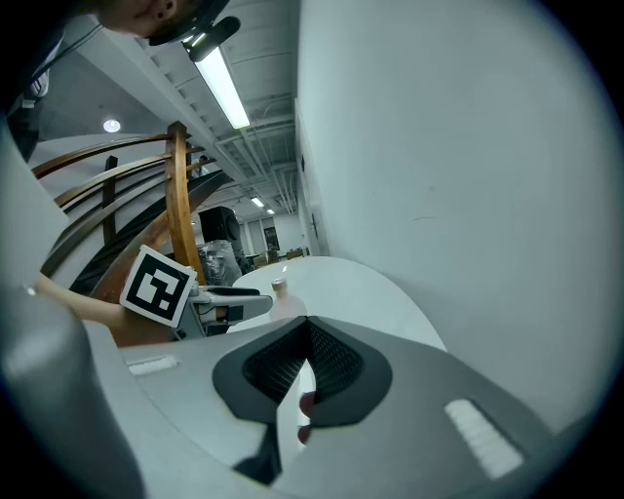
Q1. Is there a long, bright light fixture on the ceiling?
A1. Yes, a long bright light is on the ceiling.

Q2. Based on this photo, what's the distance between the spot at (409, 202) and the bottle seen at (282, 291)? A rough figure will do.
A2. 12 inches

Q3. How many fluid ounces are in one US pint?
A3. 16 fluid ounces

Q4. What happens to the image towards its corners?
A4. It darkens to black.

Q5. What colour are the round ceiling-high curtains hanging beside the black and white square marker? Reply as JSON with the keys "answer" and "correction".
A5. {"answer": null, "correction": "There are no curtains beside the marker; there are curved wooden slats behind it."}

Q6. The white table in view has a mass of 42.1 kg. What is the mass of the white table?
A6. The white table has a mass of 42.1 kg.

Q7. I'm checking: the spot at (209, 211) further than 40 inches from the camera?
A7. yes

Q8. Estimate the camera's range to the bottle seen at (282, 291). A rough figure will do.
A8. 11 inches

